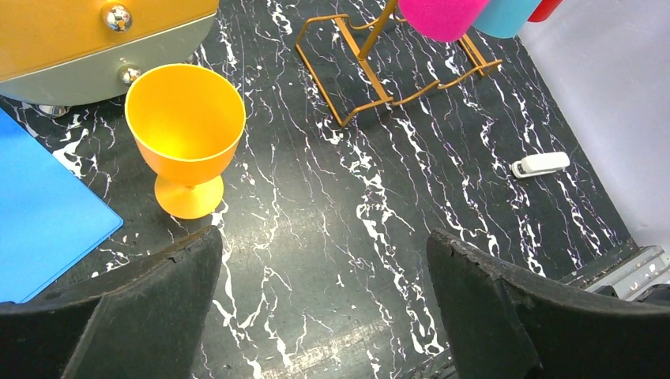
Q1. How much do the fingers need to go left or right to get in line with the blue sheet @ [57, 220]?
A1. Left: 0.27 m.

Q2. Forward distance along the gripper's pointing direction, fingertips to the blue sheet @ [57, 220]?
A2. Roughly 0.11 m.

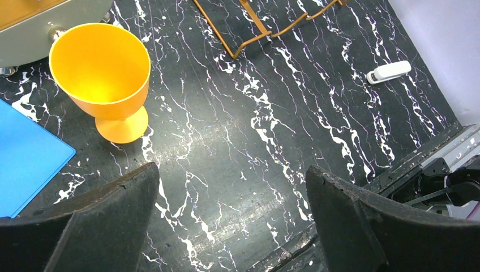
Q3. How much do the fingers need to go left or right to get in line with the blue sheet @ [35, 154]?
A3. Left: 0.27 m.

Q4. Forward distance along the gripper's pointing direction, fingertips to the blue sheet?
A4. Roughly 0.11 m.

